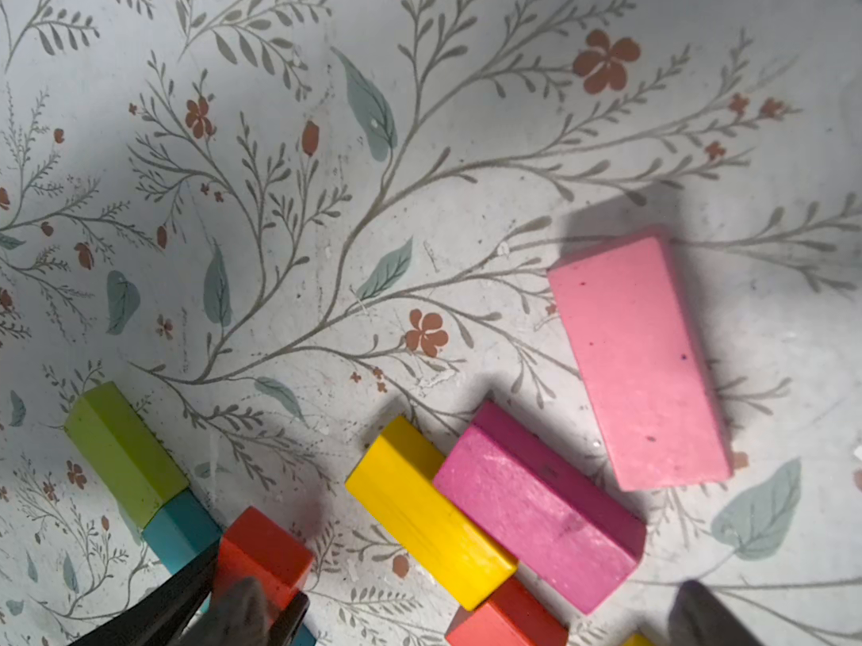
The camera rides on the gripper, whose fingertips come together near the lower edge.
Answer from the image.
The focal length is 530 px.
the square red block seen at 508,636 side relative to gripper (left/right): Right.
the yellow block seen at 392,487 left/right of gripper: Left.
L/R of the magenta block seen at 572,534 w.r.t. gripper: Right.
fingertip plane to the yellow block seen at 392,487: 7.2 centimetres.
tool tip to the magenta block seen at 572,534 along axis: 4.8 centimetres.
Cam view up-or-down from the gripper axis for the square red block seen at 508,636: Down.
